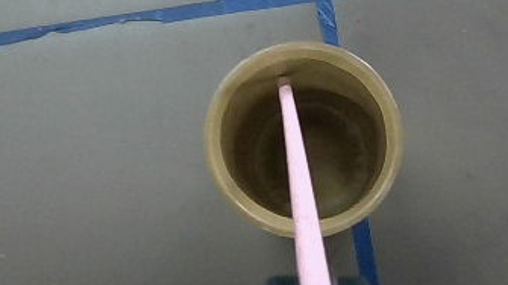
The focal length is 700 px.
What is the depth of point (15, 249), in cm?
42.2
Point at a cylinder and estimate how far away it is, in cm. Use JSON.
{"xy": [351, 125], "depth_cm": 39.8}
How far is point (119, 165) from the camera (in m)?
0.426
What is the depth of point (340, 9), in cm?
43.3
